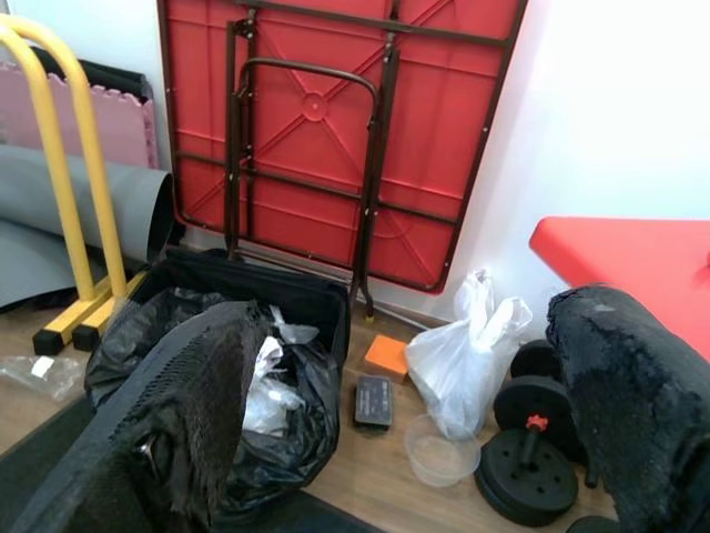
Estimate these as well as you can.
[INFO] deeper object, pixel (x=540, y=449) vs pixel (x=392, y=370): Pixel (x=392, y=370).
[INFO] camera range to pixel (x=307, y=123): 1143 mm.
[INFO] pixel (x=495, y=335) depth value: 1064 mm.
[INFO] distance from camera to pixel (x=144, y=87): 1281 mm.
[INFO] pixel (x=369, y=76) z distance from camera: 1043 mm.
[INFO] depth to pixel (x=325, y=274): 1314 mm.
